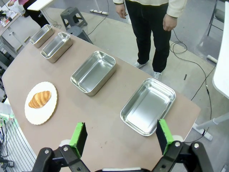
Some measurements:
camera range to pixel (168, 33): 0.880 metres
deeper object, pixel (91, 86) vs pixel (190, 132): pixel (190, 132)
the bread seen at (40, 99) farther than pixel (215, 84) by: 0.093 metres
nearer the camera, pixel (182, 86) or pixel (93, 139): pixel (93, 139)
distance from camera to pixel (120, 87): 0.517 metres
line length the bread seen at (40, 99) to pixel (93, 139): 0.308 metres
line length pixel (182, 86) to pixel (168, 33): 0.726 metres
